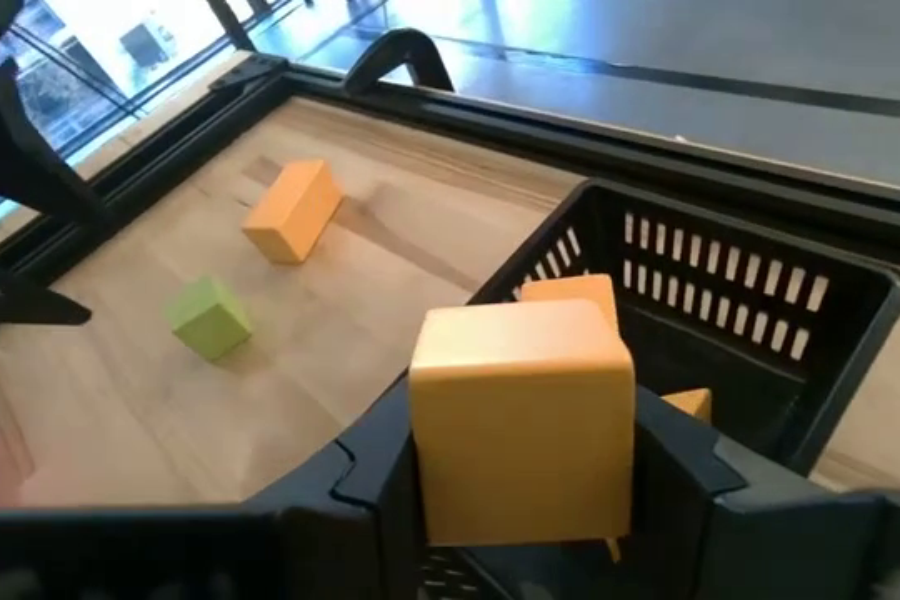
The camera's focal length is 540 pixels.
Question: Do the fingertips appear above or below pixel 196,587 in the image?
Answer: above

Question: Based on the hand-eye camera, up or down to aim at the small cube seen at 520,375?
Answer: up

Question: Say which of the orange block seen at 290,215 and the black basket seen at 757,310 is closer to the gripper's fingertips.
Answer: the black basket

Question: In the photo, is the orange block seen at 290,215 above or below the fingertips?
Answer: above

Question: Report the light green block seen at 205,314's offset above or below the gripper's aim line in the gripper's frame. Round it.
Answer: down by 5 centimetres

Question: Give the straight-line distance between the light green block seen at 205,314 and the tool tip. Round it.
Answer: roughly 23 centimetres

